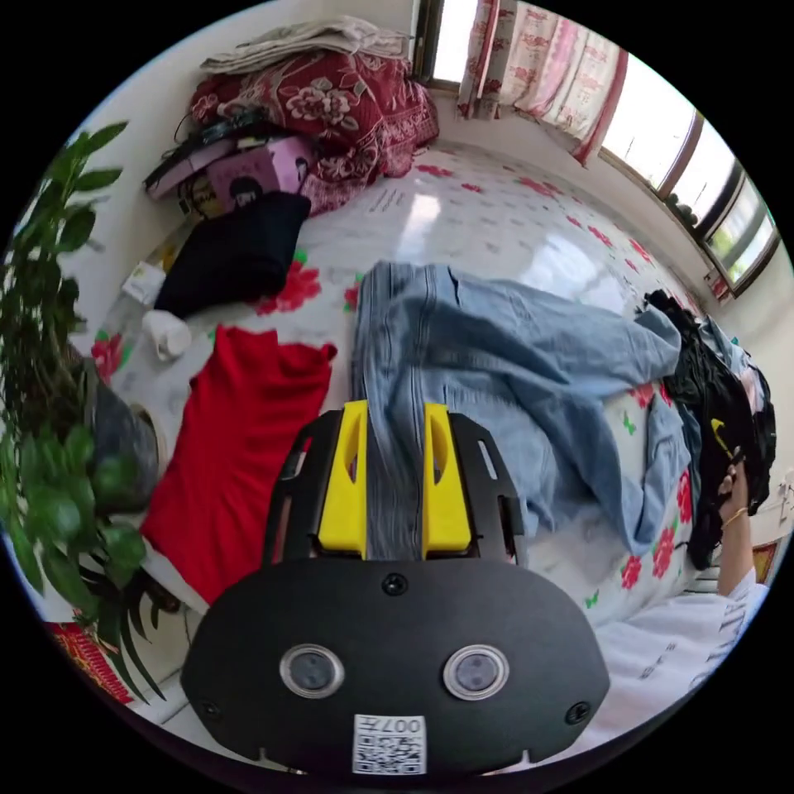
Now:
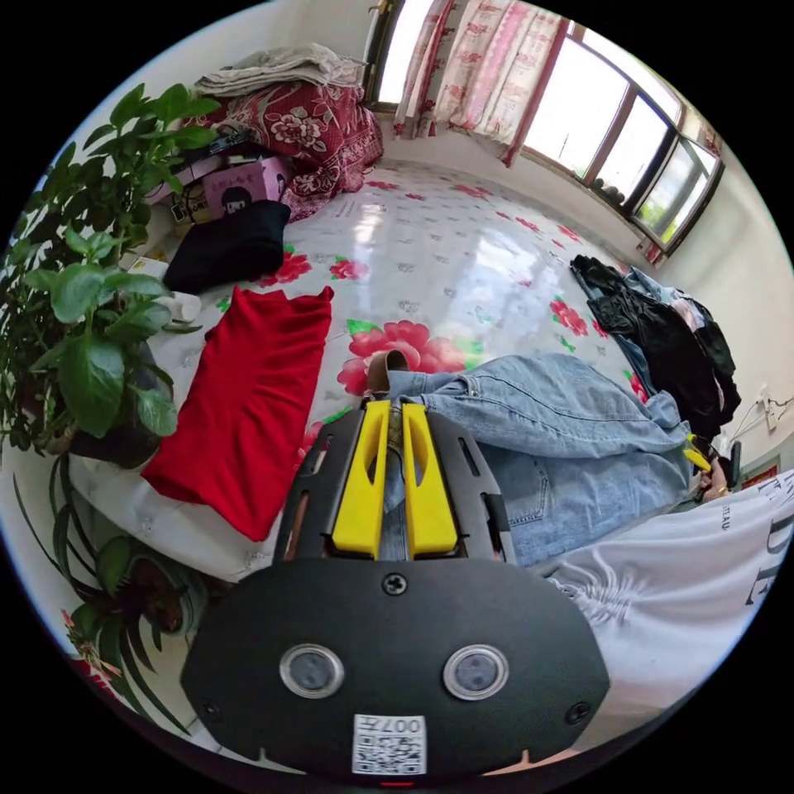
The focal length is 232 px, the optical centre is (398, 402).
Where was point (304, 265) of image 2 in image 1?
[313, 285]
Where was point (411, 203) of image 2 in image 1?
[467, 196]
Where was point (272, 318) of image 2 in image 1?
[256, 377]
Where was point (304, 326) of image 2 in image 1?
[293, 396]
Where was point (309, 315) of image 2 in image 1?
[299, 382]
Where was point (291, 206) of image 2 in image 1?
[315, 196]
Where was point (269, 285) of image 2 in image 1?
[266, 314]
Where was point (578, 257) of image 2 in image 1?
[656, 293]
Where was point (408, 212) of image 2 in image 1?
[462, 210]
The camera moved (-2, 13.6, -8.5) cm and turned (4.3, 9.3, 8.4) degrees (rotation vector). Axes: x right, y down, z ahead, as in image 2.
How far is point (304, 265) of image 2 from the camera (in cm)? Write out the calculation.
In image 1: (313, 285)
Lens distortion: too large to triangulate
Depth by eye: about 39.1 cm
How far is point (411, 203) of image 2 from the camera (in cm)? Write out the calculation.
In image 1: (467, 196)
Lens distortion: too large to triangulate
Depth by eye: about 63.8 cm
